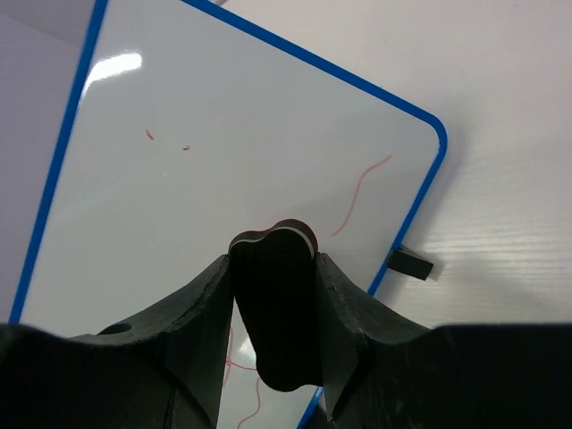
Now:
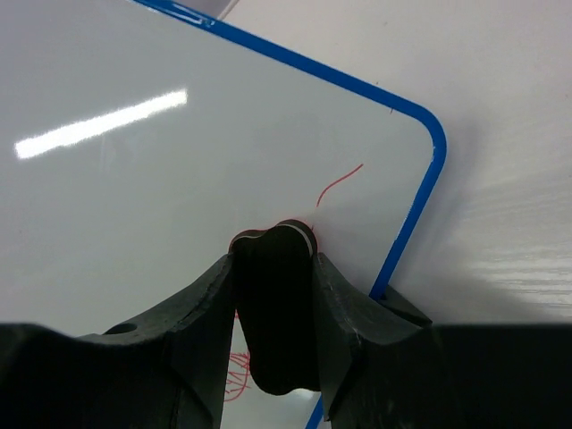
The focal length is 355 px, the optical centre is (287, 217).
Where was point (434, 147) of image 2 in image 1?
[439, 145]
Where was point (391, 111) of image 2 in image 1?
[412, 118]
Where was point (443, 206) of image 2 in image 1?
[438, 185]
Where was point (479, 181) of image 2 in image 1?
[464, 168]
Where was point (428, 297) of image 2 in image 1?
[428, 248]
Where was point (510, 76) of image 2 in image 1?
[487, 96]
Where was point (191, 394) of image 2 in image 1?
on the gripper
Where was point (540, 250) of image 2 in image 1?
[504, 213]
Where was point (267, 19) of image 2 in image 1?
[270, 16]
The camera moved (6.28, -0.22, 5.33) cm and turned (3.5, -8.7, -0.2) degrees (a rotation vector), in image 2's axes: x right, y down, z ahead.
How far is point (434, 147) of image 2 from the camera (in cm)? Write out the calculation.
In image 1: (439, 145)
Lens distortion: small
With the camera's turn undone = (439, 145) rotated by (-3.5, 8.7, 0.2) degrees = (506, 163)
Parallax in x = 506 - 434 = 72 px
Pixels from centre = 506 - 287 = 219 px
Depth = (focal length · move right - pixels from centre · move ahead) / parallax = (355 · 6.28 - 219 · 5.33) / 72 = (2229.4 - 1167.27) / 72 = 1062.13 / 72 = 14.8 cm
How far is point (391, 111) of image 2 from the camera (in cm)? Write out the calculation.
In image 1: (412, 118)
Lens distortion: small
With the camera's turn undone = (412, 118) rotated by (-3.5, 8.7, 0.2) degrees = (474, 136)
Parallax in x = 474 - 391 = 83 px
Pixels from centre = 474 - 287 = 187 px
Depth = (focal length · move right - pixels from centre · move ahead) / parallax = (355 · 6.28 - 187 · 5.33) / 83 = (2229.4 - 996.71) / 83 = 1232.69 / 83 = 14.9 cm
